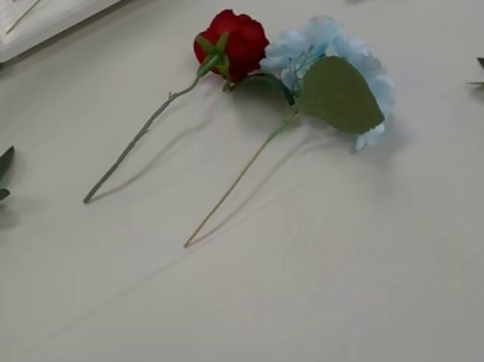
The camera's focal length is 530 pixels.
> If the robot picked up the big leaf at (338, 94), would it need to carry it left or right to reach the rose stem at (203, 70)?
Left
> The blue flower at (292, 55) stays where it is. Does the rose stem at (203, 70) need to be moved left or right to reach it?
Right
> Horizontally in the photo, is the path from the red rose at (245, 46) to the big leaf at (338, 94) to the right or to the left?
Right
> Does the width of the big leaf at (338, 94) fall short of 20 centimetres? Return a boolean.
True
